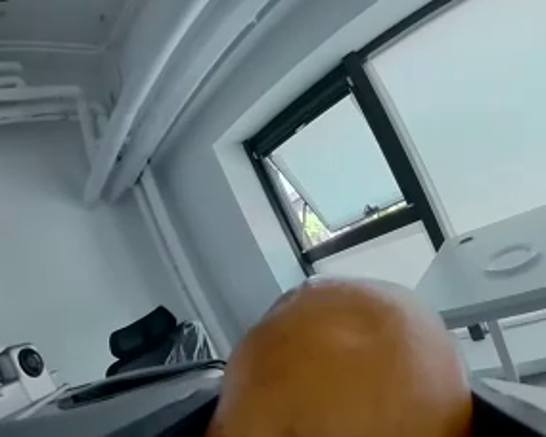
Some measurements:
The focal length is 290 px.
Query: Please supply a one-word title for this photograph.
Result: Indoors
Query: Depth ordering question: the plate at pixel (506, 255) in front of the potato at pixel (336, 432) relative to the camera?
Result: Nope
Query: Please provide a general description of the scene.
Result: The photograph shows a pale-walled room viewed at a tilt, with a smooth orange-brown object in the foreground. Behind it are dark-framed windows, one of which is tilted open, and a white table. White pipes run along the upper part of the room, and a black chair and a camera-like device appear toward the left.
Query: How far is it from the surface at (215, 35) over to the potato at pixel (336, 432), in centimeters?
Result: 138.9 cm
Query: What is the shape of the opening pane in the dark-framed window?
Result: The opening pane is rectangular.
